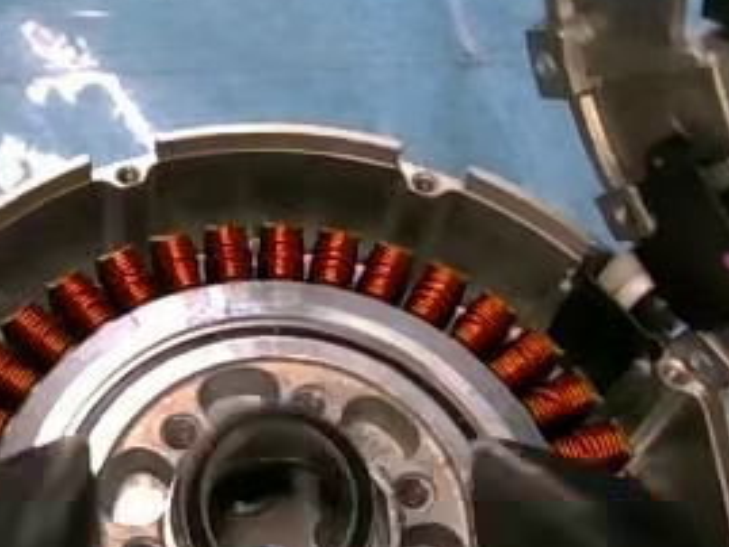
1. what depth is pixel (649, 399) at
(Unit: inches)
4.6in
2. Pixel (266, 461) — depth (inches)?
4.4in
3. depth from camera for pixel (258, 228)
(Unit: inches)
4.9in
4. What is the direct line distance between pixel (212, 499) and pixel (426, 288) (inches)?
1.4in
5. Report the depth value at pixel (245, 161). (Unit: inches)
4.7in
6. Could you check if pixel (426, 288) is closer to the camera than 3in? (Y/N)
N
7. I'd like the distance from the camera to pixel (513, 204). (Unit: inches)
4.8in
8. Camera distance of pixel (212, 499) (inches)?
4.2in
